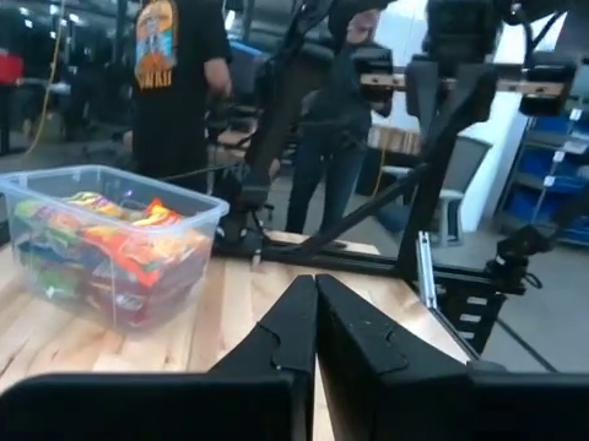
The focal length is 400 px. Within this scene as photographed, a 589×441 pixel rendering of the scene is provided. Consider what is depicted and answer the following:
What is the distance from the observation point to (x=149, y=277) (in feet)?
1.49

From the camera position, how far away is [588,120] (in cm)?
465.0

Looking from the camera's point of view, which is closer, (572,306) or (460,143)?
(460,143)

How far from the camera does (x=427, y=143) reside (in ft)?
1.10

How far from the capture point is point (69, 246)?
47.3cm

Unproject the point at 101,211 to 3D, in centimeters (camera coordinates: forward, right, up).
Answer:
(52.7, -26.1, 1.2)

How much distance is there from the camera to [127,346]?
457 millimetres

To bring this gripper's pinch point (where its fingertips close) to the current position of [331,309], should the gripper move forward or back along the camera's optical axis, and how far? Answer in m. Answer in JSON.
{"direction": "back", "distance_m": 0.026}

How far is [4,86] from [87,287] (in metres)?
4.45

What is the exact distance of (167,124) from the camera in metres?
1.47

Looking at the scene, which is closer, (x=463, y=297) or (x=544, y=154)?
(x=463, y=297)

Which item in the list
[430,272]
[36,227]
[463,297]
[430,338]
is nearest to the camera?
[36,227]

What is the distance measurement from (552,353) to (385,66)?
2.69m

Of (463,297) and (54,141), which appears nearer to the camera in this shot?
(463,297)

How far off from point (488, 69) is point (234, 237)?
54.0 cm

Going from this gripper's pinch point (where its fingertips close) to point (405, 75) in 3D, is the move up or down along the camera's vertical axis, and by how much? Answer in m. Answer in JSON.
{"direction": "up", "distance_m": 0.150}

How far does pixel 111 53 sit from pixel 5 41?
1.07 metres

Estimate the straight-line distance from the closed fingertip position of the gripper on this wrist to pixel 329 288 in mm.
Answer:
15

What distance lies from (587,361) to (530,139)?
129.02 inches

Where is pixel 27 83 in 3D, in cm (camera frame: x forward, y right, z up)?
(405.2, -279.8, 143.4)

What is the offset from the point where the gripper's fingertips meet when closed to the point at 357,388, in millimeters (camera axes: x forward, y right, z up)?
(-42, 4, -9)

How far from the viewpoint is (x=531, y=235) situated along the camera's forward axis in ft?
2.70

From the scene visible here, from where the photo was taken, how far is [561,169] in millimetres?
4745

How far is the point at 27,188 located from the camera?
506 mm

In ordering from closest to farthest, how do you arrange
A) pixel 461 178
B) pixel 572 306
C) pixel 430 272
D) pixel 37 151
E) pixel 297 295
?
pixel 297 295
pixel 430 272
pixel 461 178
pixel 572 306
pixel 37 151

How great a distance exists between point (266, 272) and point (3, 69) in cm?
437.2

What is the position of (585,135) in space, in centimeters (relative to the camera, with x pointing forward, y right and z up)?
(467.8, 337.6, 98.8)
